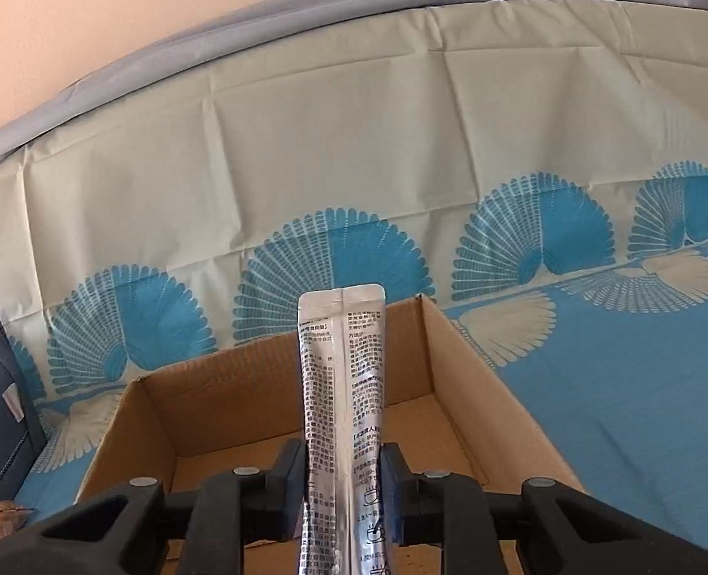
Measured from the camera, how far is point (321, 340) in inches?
6.83

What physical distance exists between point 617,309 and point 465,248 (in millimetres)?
223

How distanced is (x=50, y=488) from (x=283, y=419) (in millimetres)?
337

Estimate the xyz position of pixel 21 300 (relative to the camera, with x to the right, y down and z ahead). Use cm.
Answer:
(-48.6, 0.5, 57.1)

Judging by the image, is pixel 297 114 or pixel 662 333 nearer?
pixel 662 333

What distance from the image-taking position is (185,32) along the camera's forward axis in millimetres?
652

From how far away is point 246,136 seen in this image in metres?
0.594

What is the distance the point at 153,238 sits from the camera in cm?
60.0

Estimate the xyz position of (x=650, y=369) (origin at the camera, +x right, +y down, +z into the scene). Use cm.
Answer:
(31.4, 7.8, 42.5)

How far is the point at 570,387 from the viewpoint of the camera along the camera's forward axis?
0.441 m

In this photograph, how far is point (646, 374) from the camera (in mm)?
422

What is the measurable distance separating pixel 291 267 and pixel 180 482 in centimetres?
31.3

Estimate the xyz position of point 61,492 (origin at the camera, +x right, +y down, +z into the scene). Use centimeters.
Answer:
(-35.4, 23.8, 45.2)

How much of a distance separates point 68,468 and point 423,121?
0.659 m

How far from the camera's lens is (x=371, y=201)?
24.31 inches

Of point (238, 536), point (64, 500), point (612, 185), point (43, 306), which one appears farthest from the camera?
point (612, 185)

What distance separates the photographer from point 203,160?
0.593m

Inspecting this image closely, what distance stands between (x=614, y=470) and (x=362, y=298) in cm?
29.0

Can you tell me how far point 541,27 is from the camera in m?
0.609

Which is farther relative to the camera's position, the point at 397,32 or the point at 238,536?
the point at 397,32

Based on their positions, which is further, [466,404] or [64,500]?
[64,500]

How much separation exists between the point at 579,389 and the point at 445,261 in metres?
0.266

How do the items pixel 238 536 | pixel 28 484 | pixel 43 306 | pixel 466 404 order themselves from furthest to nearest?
1. pixel 43 306
2. pixel 28 484
3. pixel 466 404
4. pixel 238 536
